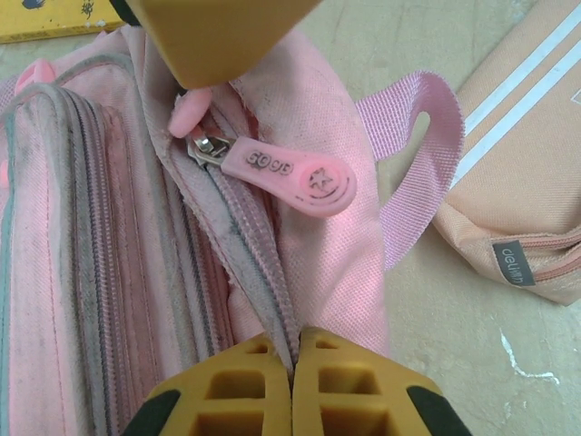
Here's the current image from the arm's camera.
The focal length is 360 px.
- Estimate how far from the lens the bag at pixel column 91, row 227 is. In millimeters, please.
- 116 mm.
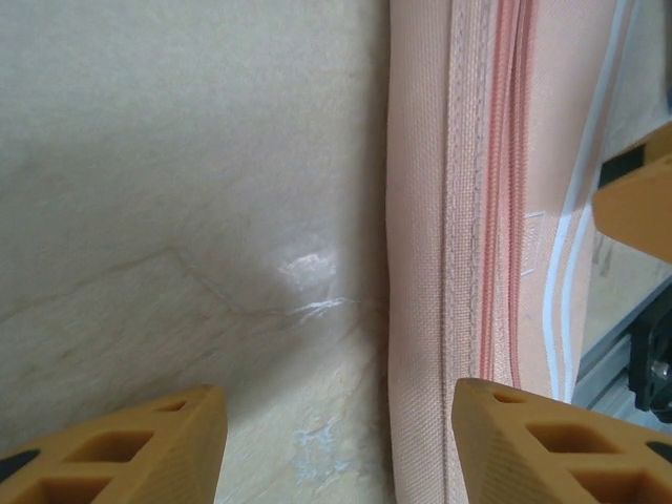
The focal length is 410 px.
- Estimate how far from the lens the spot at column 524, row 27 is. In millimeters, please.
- 124 mm.
